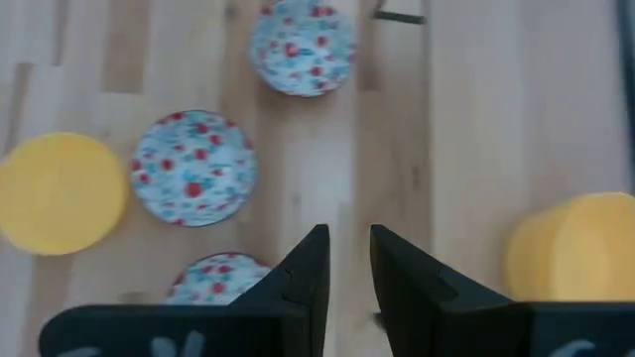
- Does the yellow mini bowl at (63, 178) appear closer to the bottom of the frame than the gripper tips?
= no
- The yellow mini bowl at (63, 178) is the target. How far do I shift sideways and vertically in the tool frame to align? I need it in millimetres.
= 292 left; 65 down
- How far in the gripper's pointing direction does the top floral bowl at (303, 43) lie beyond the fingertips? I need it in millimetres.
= 343
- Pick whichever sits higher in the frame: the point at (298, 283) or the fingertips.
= the fingertips
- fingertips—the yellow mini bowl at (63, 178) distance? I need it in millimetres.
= 378
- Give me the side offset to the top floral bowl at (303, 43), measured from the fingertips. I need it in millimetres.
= 31 left
